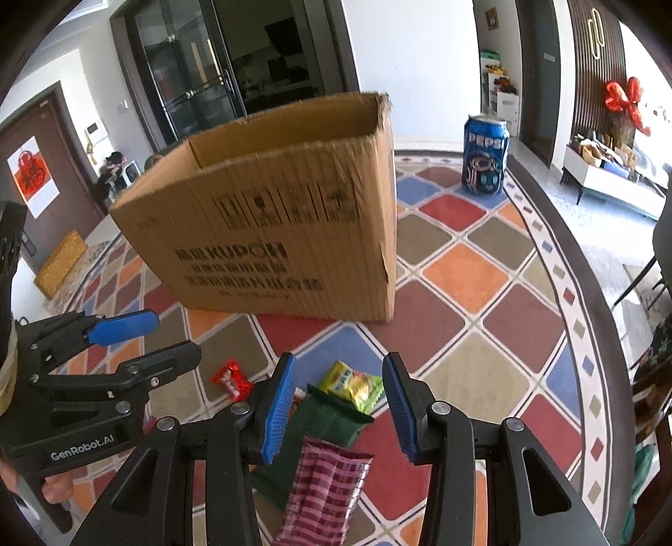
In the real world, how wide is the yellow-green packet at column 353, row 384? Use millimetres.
Around 22 millimetres
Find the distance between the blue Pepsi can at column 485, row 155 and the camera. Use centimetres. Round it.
Around 25 centimetres
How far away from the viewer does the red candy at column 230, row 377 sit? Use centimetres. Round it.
Around 18 centimetres
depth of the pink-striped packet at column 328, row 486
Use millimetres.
Around 120 millimetres
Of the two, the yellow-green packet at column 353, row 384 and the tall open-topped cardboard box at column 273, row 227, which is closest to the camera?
The tall open-topped cardboard box
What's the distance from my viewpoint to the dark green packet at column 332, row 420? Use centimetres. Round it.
Around 15 centimetres
